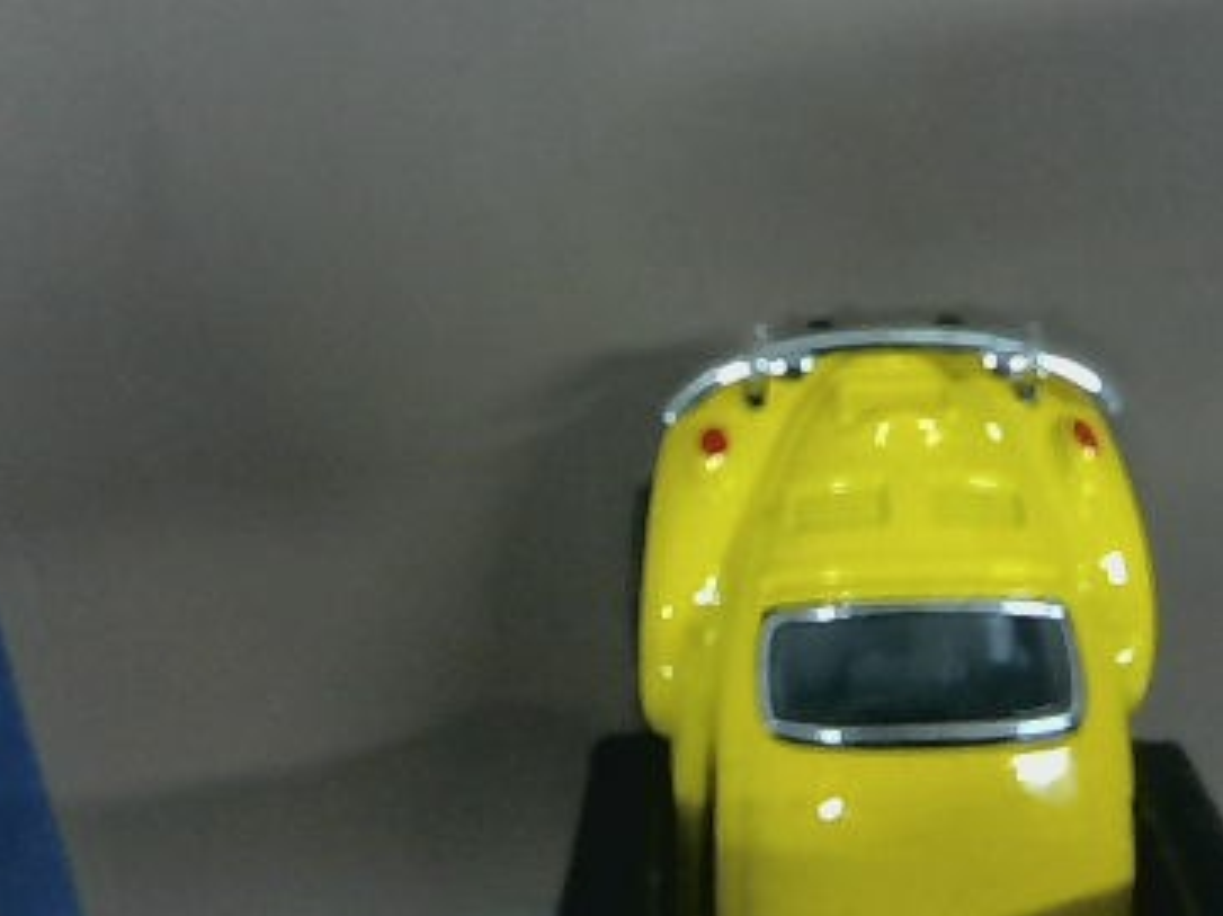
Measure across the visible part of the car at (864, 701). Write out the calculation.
Actual size ≈ 4.2 cm
Edges: (640, 701), (1136, 701)
Size in pixels = 1136 - 640 = 496 px
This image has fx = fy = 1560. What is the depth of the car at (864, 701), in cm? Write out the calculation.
Depth = focal length × actual size / size in pixels = 1560 × 4.2 / 496 = 13.2 cm
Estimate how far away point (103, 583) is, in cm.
16.3
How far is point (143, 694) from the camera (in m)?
0.166
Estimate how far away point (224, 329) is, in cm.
15.7
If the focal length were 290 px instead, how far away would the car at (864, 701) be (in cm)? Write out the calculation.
Depth = focal length × actual size / size in pixels = 290 × 4.2 / 496 = 2.5 cm
